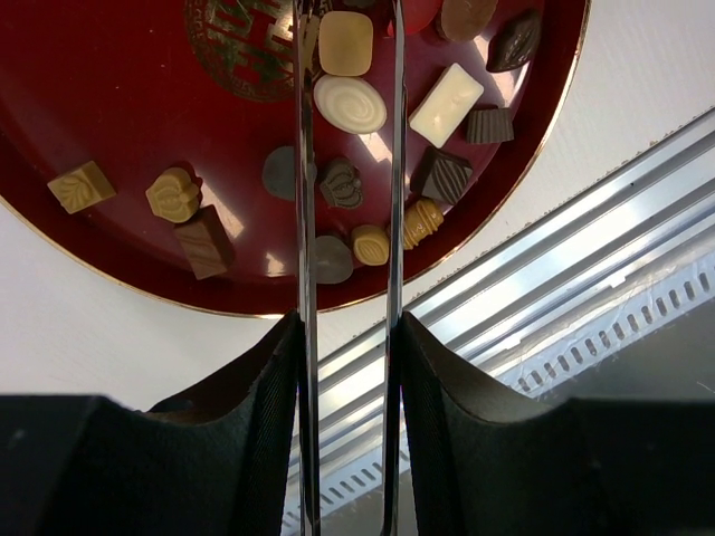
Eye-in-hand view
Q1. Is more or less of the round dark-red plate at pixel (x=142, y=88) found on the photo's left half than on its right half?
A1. more

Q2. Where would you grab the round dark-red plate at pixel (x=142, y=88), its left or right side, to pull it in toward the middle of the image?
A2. right

